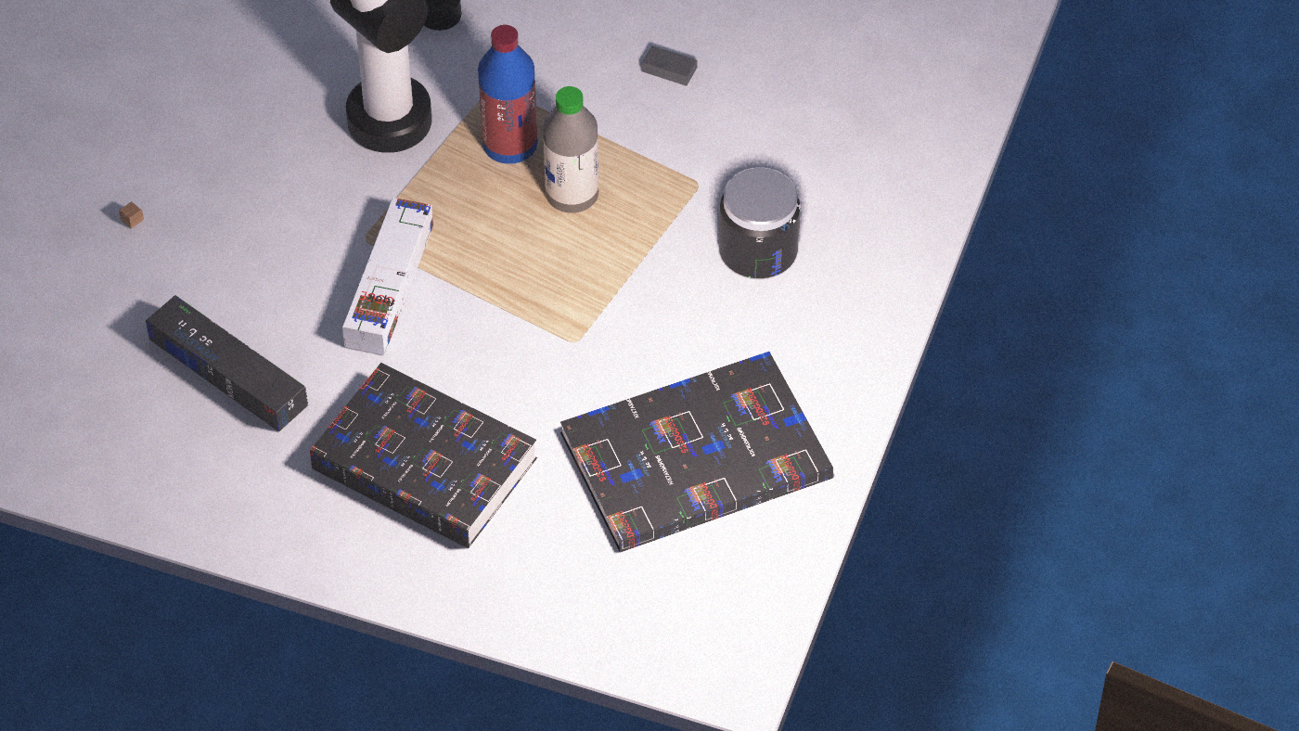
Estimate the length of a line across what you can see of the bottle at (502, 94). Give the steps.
Physical size ≈ 6.1 cm
Opposite edges: (480, 96), (535, 92)
Size in pixels = √((535 − 480)² + (96 − 92)²) = 55 px
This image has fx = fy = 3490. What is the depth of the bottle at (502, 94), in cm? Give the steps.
Depth = focal length × physical size / size in pixels = 3490 × 6.1 / 55 = 387.1 cm
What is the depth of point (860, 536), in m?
4.45
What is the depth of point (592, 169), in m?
3.89
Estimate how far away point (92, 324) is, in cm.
384.4
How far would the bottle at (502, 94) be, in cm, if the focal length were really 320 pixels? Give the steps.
Depth = focal length × physical size / size in pixels = 320 × 6.1 / 55 = 35.5 cm
